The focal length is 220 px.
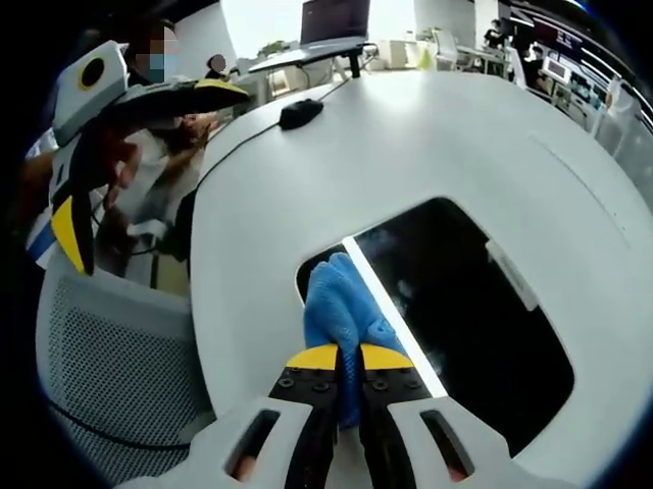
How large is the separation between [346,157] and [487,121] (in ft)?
0.947

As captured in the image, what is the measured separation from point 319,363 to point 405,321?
0.072 m

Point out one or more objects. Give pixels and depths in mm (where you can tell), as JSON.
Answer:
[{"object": "computer mouse", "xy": [300, 113], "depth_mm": 314}, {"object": "dark rectangular mirror", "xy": [458, 307]}, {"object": "grey mesh chair", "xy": [112, 377]}, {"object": "blue cleaning cloth", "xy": [342, 307], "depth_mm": 121}]

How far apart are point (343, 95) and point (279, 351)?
492mm

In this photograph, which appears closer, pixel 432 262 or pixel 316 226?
pixel 432 262

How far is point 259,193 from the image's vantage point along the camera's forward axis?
23.8 centimetres

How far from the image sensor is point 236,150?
32.6 cm

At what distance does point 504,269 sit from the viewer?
0.136 metres

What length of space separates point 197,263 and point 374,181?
21.1cm

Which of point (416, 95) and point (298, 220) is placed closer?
point (298, 220)

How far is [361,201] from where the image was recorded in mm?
202

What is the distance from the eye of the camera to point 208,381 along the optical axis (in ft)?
0.427

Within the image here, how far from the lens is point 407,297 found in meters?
0.142

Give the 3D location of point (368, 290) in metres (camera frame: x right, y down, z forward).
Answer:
(0.019, 0.027, 0.135)

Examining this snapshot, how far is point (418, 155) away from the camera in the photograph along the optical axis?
0.230 meters

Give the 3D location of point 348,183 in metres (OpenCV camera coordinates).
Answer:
(0.010, -0.068, 0.218)

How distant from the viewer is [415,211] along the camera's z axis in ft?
0.592
